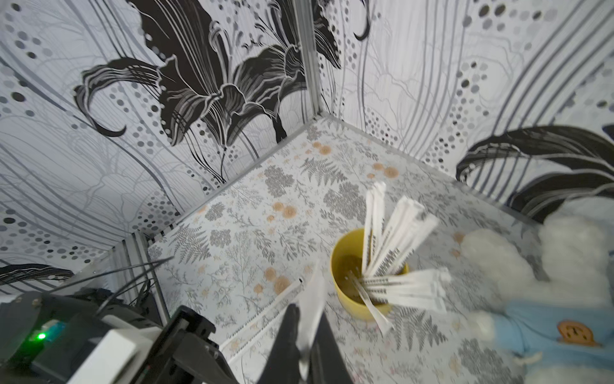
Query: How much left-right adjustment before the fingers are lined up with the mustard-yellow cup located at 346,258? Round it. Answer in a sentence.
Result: The side offset from the fingertips to the mustard-yellow cup located at 346,258 works out to 0.08 m to the right.
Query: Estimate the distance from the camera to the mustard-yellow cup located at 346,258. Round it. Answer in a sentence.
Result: The distance from the camera to the mustard-yellow cup located at 346,258 is 0.40 m.
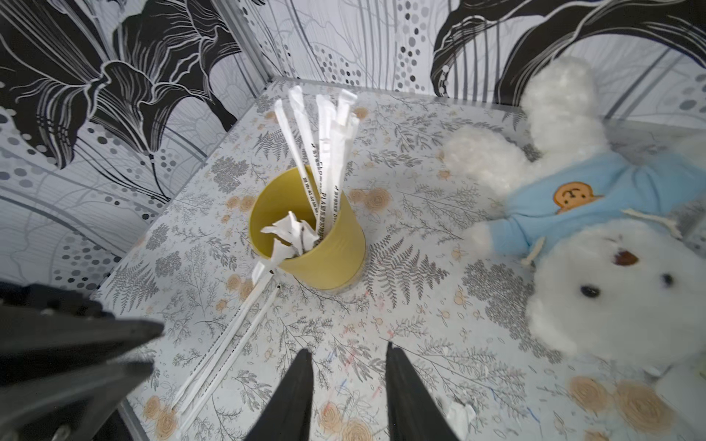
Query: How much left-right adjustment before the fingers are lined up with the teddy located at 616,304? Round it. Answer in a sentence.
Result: The side offset from the fingertips to the teddy located at 616,304 works out to 0.22 m to the right.
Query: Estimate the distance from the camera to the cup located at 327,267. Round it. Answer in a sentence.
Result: The distance from the camera to the cup located at 327,267 is 0.28 m.
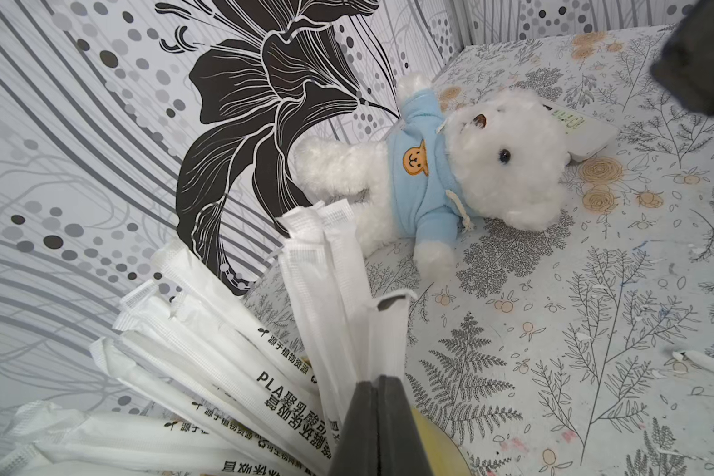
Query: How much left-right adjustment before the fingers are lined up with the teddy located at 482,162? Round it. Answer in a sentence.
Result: The side offset from the fingertips to the teddy located at 482,162 works out to 0.10 m to the right.
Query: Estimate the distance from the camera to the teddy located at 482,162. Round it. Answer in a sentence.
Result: The distance from the camera to the teddy located at 482,162 is 0.29 m.
